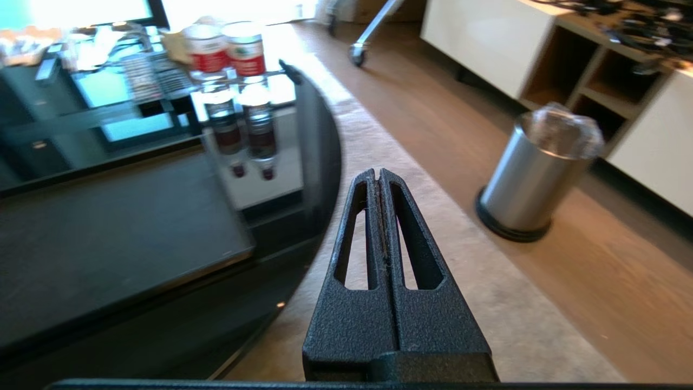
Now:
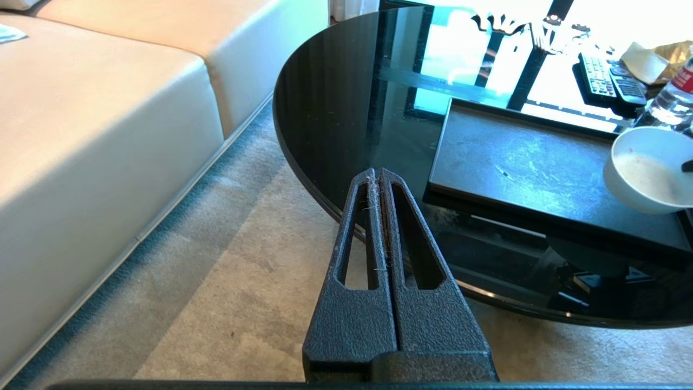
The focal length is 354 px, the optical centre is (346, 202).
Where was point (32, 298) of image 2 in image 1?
out of view
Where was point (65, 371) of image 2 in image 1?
out of view
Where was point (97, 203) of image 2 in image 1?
out of view
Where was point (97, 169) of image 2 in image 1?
out of view
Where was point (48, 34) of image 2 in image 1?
out of view
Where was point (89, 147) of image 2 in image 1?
out of view
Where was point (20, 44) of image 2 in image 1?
out of view
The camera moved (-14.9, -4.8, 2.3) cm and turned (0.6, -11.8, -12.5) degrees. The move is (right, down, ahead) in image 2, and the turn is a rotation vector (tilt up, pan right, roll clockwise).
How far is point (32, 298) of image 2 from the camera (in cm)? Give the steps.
Match in image 1: out of view, so can't triangulate
Depth ≈ 58.3 cm
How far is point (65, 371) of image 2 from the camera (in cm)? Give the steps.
Match in image 1: out of view, so can't triangulate
Depth ≈ 73.1 cm
